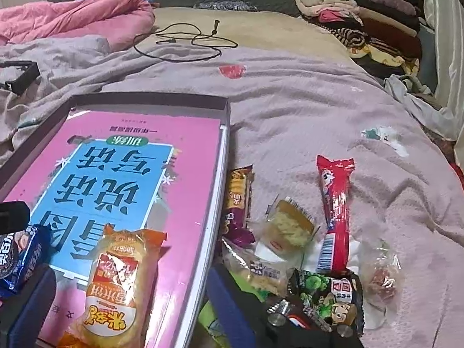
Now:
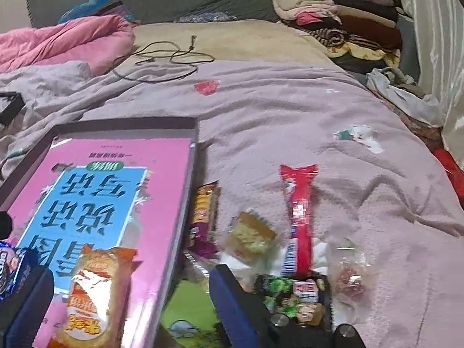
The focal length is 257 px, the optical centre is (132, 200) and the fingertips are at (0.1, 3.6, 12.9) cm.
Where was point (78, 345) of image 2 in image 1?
[99, 342]
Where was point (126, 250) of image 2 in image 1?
[153, 233]
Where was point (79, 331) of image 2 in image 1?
[102, 325]
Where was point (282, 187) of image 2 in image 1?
[317, 179]
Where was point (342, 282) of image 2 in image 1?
[375, 283]
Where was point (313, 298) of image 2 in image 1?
[348, 299]
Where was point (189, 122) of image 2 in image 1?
[219, 102]
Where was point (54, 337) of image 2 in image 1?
[70, 331]
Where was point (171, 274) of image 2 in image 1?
[205, 263]
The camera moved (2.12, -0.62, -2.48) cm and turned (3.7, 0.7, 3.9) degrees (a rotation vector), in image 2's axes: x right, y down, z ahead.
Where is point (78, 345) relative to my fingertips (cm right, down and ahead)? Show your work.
Match in image 1: (99, 342)
Lens distortion: too large to triangulate
Estimated depth: about 15.0 cm
Right of the camera: about -3.6 cm
Down from the camera: about 9.7 cm
From the fingertips = (right, down, depth) - fingertips = (-3.6, 9.7, 15.0) - (0.1, 3.6, 12.9) = (-3.7, 6.1, 2.1) cm
Between the fingers? no
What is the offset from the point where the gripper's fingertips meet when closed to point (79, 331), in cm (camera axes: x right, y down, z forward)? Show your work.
Match in image 1: (102, 325)
Lens distortion: too large to triangulate
Estimated depth: about 15.4 cm
Right of the camera: about -3.5 cm
Down from the camera: about 8.7 cm
From the fingertips = (right, down, depth) - fingertips = (-3.5, 8.7, 15.4) - (0.1, 3.6, 12.9) = (-3.6, 5.1, 2.5) cm
Between the fingers? no
